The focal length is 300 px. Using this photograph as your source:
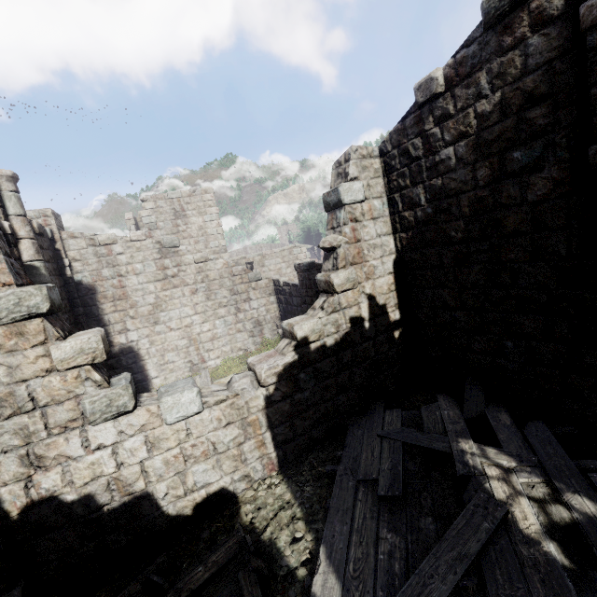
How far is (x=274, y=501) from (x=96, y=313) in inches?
440

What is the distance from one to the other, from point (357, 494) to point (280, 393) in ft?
7.51

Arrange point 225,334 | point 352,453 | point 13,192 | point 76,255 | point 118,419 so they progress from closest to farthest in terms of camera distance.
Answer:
1. point 118,419
2. point 352,453
3. point 13,192
4. point 76,255
5. point 225,334

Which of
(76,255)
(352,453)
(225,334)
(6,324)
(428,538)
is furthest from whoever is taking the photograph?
(225,334)

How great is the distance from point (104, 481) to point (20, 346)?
2532mm

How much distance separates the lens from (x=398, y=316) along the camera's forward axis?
25.6ft

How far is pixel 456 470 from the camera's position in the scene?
470 centimetres

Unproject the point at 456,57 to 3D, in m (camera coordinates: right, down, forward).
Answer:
(2.81, -4.29, 5.30)

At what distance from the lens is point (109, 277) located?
12.8 m

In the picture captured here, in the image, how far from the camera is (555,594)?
9.97 feet

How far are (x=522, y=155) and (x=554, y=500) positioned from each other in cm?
505

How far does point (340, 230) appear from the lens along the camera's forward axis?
7012mm

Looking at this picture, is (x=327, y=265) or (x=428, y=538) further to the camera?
(x=327, y=265)

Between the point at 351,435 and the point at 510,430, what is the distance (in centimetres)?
292

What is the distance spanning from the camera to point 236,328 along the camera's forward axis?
15.2m

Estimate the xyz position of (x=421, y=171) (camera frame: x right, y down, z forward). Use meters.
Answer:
(2.66, -2.76, 6.47)

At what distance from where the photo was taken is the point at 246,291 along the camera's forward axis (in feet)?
50.6

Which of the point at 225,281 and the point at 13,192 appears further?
the point at 225,281

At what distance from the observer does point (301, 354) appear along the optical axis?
649 centimetres

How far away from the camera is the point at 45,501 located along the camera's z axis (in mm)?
4586

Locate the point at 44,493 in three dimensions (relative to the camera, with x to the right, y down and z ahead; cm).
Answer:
(-390, 300, 458)

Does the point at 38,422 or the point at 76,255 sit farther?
the point at 76,255

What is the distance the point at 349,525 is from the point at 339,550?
0.38m
